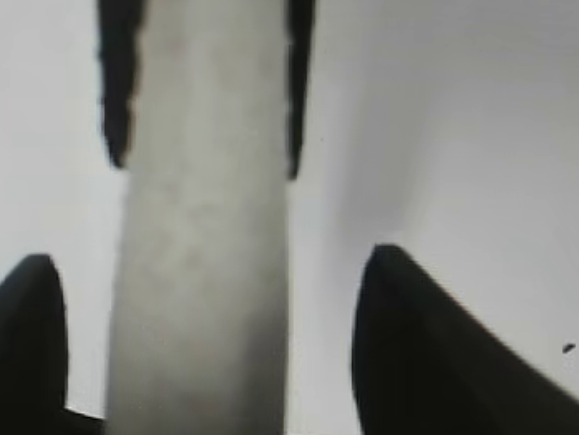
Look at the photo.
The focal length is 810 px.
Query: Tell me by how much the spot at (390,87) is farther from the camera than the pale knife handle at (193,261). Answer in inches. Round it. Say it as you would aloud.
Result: six inches
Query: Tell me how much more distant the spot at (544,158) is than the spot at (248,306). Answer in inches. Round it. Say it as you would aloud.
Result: six inches
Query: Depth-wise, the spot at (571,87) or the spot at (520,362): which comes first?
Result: the spot at (520,362)
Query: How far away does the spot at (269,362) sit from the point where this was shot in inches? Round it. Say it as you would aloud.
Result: three inches
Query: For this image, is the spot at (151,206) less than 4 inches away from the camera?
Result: yes
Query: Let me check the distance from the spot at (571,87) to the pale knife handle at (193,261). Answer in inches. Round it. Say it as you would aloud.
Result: seven inches
